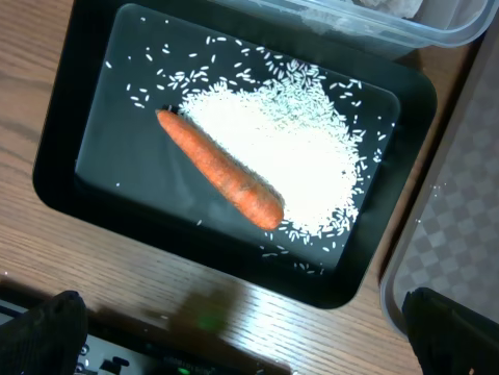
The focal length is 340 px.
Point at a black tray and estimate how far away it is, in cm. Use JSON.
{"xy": [105, 171], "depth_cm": 30.1}
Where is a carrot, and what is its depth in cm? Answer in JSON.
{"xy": [257, 203], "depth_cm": 26.7}
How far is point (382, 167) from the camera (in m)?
0.28
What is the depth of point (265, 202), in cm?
26.9
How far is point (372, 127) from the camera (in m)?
0.27
